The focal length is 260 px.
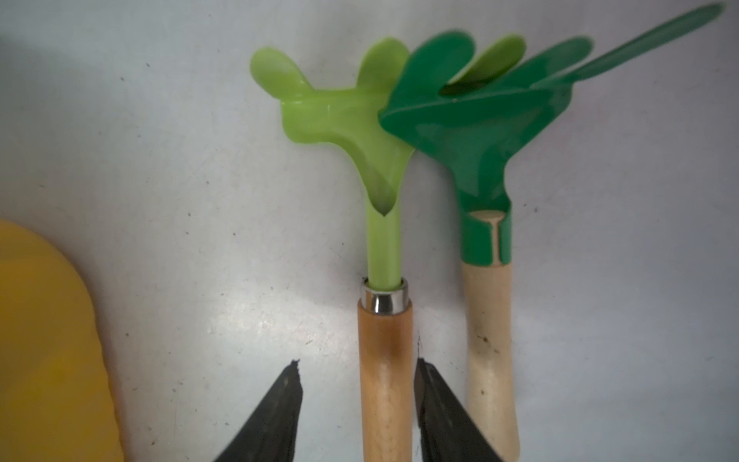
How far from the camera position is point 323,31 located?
0.095 m

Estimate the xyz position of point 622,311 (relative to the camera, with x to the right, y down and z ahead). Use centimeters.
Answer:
(12.0, 3.4, 11.8)

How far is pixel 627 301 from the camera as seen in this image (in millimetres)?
117

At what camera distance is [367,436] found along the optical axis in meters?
0.109

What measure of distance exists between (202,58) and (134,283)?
0.096 meters

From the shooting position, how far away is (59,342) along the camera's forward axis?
0.104m

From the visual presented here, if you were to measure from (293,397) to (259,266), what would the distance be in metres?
0.053

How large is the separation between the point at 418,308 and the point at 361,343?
0.104 feet

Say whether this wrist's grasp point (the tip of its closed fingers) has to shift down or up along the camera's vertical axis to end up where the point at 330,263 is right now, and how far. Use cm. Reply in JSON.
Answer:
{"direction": "up", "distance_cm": 3.7}

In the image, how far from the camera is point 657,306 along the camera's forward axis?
11.8cm

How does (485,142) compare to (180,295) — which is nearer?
(485,142)

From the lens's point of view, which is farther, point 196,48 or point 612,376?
point 612,376

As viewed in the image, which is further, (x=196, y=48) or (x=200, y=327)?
(x=200, y=327)

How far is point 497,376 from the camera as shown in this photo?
104 mm

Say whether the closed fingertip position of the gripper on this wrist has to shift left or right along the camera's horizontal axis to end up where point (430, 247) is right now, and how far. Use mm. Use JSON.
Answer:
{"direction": "right", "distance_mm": 30}

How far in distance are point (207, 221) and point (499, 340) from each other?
0.419ft

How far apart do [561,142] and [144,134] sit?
0.166m

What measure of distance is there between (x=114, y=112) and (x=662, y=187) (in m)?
0.223

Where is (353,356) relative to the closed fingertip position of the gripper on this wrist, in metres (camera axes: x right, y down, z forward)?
(-0.005, 0.006, 0.030)

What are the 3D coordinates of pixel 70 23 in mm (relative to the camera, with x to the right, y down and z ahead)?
(-107, -71, 95)

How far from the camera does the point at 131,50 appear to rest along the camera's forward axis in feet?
0.318

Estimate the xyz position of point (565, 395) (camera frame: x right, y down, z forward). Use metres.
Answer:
(0.102, 0.076, 0.128)

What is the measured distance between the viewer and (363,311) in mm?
101

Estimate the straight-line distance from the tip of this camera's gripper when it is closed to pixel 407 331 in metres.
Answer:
0.023

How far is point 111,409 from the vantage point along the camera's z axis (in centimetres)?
13.0
